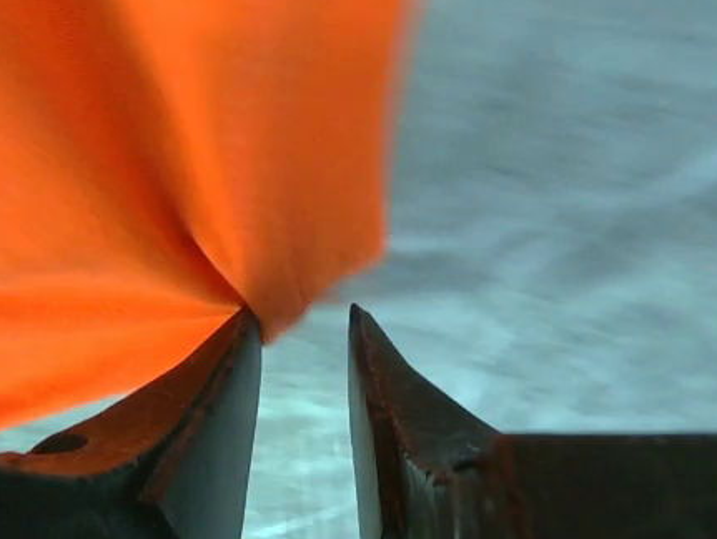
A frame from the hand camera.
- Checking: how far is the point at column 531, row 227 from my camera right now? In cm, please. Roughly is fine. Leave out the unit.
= 15
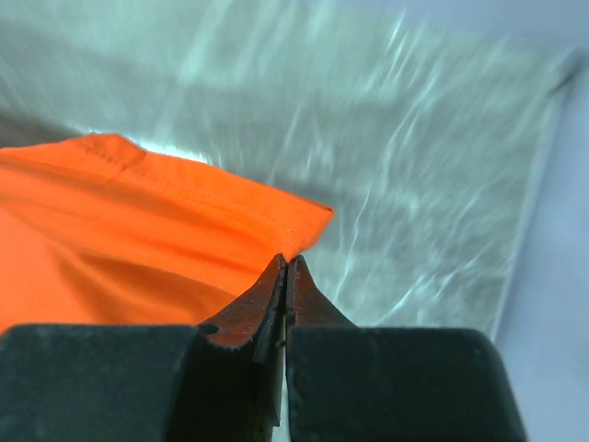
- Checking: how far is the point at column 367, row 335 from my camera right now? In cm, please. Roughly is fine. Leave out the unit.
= 3
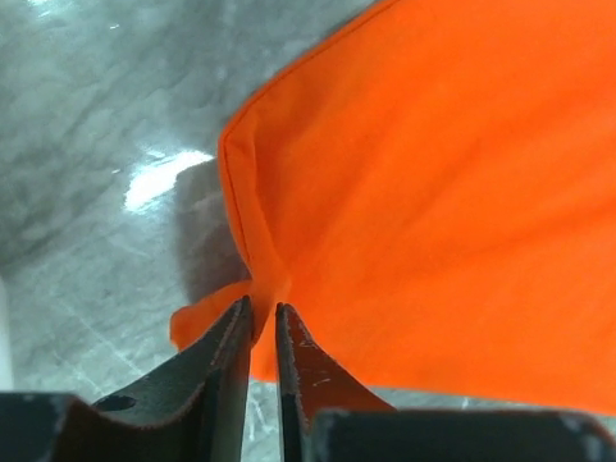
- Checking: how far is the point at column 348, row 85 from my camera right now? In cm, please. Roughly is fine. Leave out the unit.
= 18
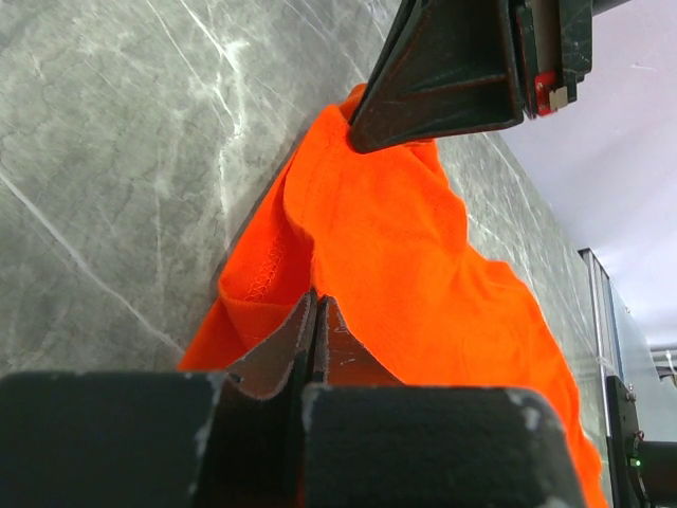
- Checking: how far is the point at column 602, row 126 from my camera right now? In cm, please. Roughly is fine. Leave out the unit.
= 46
